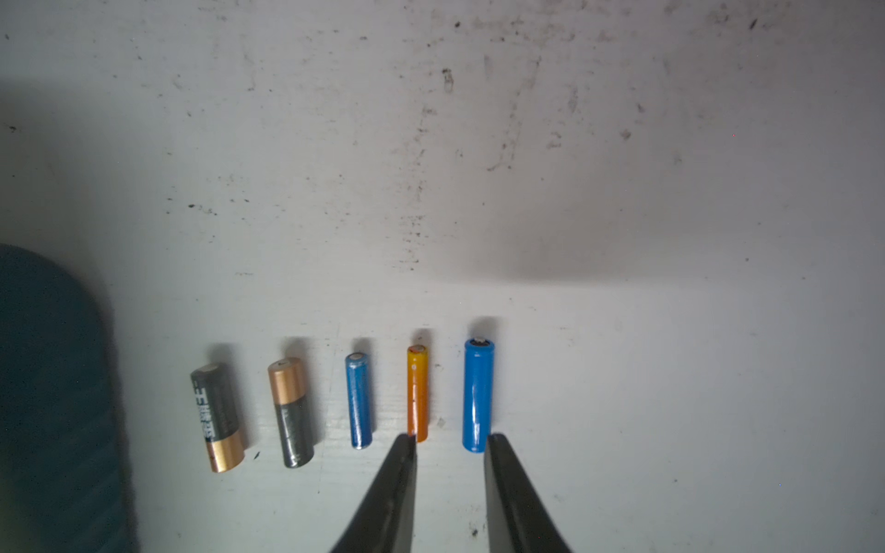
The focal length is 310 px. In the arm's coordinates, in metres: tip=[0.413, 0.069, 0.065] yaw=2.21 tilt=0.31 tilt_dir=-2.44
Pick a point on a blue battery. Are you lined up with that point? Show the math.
Blue battery: at (477, 348)
Going straight down, the gripper lands at: (447, 366)
Offset right in the image ≈ 0.014 m
Offset up in the image ≈ 0.013 m
Image right, in the arm's axes = (cos(yaw), sin(yaw)) = (cos(2.21), sin(2.21)) = (-0.597, 0.803)
Image up, in the arm's axes = (-sin(yaw), cos(yaw)) = (-0.803, -0.597)
Move = offset right × image right + offset up × image up = 0.014 × (-0.597, 0.803) + 0.013 × (-0.803, -0.597) = (-0.019, 0.003) m
Goal = tip + move = (0.413, 0.069) + (-0.019, 0.003) = (0.394, 0.072) m
Length of the move = √((-0.019)² + 0.003²) = 0.019 m
Lined up (within 0.02 m)? 0.019 < 0.02, so yes
